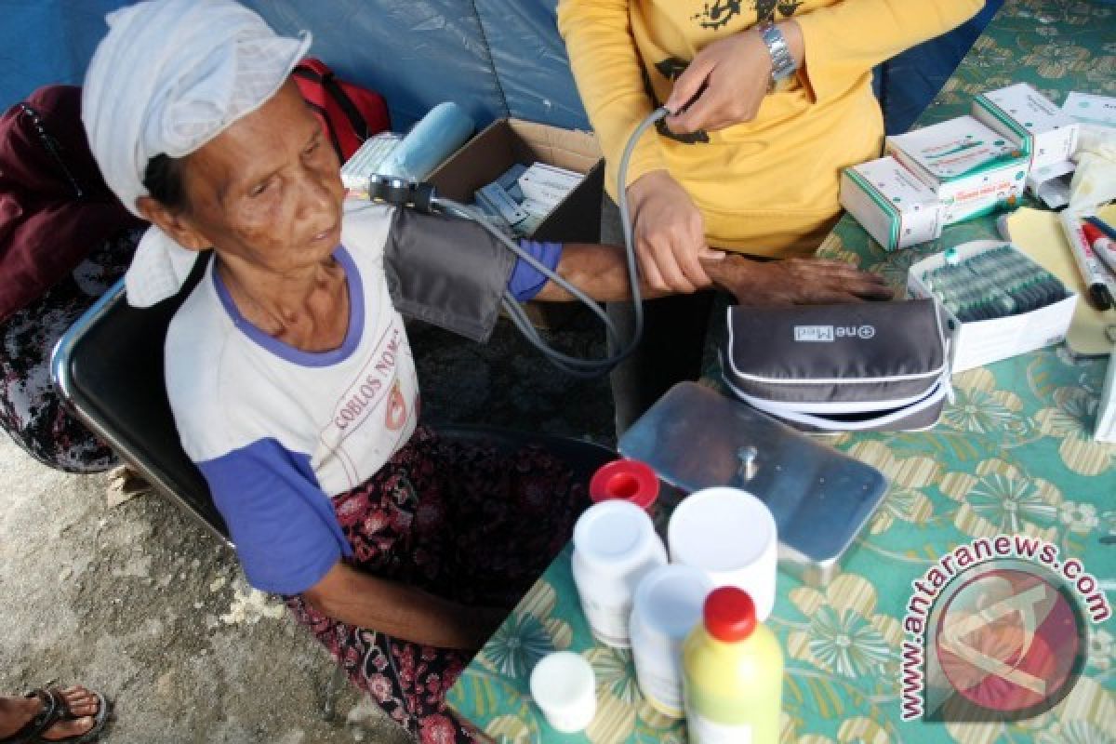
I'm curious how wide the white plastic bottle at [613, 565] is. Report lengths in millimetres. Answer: 65
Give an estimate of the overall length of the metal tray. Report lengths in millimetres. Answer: 194
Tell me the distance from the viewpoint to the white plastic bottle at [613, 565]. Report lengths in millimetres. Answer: 818
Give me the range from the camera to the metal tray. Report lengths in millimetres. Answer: 952
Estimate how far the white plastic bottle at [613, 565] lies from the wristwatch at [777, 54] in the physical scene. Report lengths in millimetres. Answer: 559
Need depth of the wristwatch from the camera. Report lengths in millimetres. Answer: 1128
